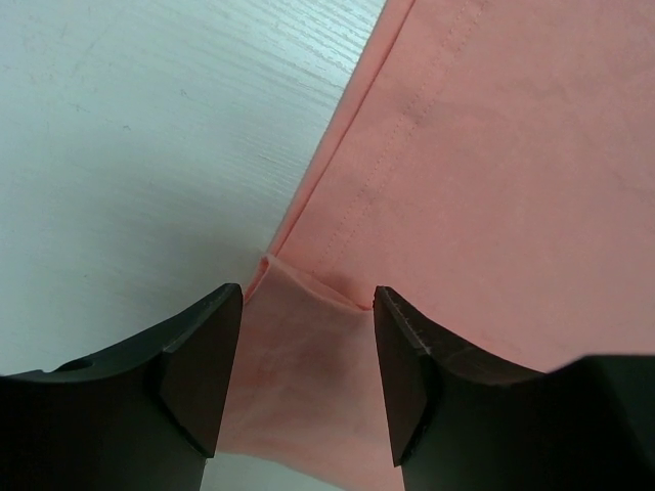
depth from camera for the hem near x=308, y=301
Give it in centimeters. ~17.4 centimetres
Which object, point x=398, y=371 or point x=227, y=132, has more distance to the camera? point x=227, y=132
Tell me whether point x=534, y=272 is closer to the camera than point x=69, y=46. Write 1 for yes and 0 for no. 0
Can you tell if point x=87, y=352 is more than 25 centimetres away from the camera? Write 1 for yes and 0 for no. 0
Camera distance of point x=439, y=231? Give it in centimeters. ~17.6 centimetres
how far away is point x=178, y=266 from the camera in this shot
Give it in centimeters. ~16.9 centimetres
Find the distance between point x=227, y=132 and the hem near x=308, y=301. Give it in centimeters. ~7.7 centimetres
